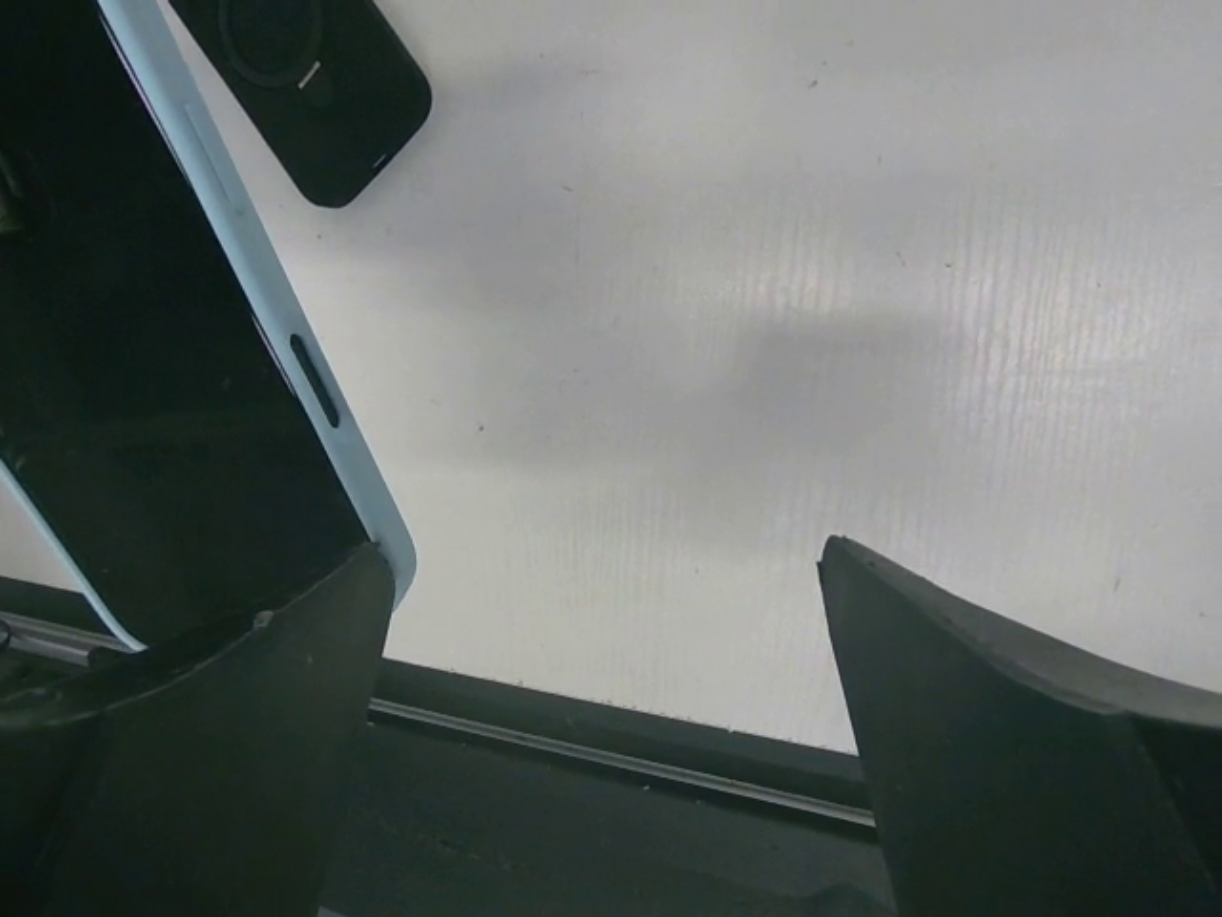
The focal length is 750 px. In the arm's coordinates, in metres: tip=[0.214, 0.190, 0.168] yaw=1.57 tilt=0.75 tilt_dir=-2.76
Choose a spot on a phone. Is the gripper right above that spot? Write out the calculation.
Phone: pixel (184, 449)
Spot straight below the gripper: (740, 439)
Error right in the image ≈ -0.082 m
Error up in the image ≈ 0.021 m
Image right, in the arm's axes = (cos(yaw), sin(yaw)) = (cos(1.57), sin(1.57)) = (0.001, 1.000)
Image up, in the arm's axes = (-sin(yaw), cos(yaw)) = (-1.000, 0.001)
Move = error right × image right + error up × image up = -0.082 × (0.001, 1.000) + 0.021 × (-1.000, 0.001) = (-0.021, -0.082) m
Goal = tip + move = (0.214, 0.190) + (-0.021, -0.082) = (0.193, 0.108) m
Length of the move = √((-0.021)² + (-0.082)²) = 0.085 m
Lined up (within 0.02 m)? 0.085 ≥ 0.02, so no
